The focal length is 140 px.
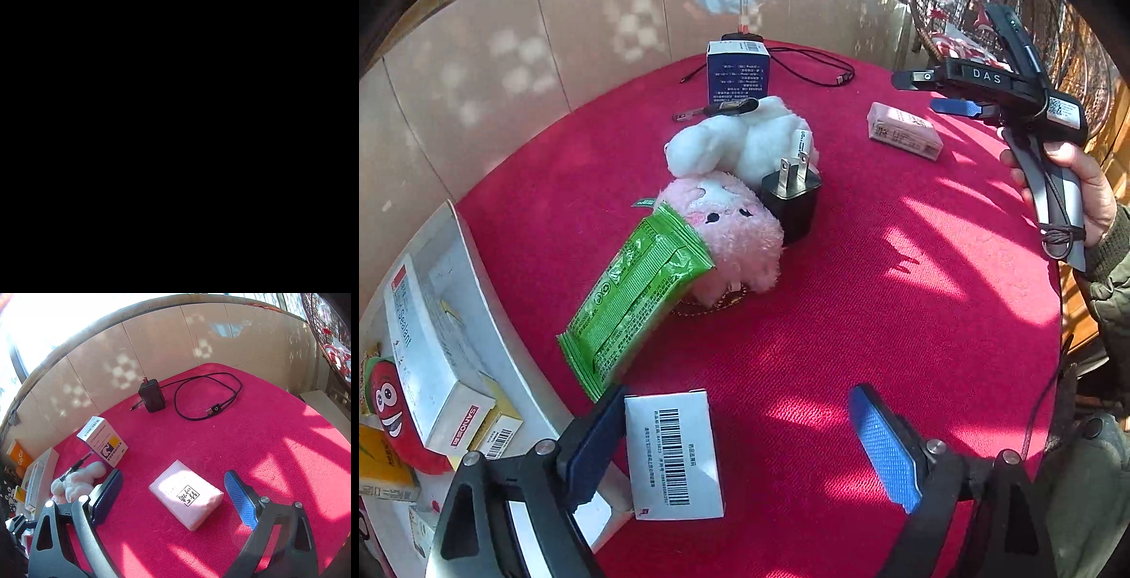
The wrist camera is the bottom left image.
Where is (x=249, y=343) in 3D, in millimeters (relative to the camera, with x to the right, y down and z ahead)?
(348, -430, 442)

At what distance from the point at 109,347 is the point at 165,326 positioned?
0.188m

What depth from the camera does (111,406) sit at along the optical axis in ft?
1.397

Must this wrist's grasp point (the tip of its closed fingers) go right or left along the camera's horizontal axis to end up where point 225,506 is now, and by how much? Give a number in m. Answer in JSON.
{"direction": "right", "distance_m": 0.058}

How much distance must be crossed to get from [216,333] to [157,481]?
53.2 cm

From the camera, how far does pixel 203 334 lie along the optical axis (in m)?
0.377

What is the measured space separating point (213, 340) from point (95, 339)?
0.413m

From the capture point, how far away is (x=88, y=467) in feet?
0.671

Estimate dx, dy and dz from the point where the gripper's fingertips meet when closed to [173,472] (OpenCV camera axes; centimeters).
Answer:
(-0.2, 0.5, 2.5)

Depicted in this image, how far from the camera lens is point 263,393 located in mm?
235

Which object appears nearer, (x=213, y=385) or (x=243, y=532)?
(x=243, y=532)

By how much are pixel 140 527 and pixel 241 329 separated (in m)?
0.712

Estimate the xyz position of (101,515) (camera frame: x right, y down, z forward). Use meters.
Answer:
(-0.047, 0.051, 0.067)

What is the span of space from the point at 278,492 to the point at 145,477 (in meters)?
0.186

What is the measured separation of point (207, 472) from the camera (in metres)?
0.170

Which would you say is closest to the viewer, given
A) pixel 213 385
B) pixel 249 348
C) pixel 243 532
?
pixel 243 532

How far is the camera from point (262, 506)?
0.061 m

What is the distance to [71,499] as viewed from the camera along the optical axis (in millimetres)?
141

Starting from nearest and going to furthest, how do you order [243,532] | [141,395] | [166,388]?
[243,532]
[141,395]
[166,388]

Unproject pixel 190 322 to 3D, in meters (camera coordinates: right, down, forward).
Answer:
(0.056, -0.387, 0.337)

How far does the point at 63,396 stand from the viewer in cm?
33.0

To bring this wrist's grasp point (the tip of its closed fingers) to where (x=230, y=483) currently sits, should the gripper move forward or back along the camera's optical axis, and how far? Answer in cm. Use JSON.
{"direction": "back", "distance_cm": 3.1}

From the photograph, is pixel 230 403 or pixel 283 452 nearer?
pixel 283 452

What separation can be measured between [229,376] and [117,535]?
0.423 metres

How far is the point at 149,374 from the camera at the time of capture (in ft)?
1.345

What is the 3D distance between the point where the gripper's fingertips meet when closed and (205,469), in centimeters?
6.0
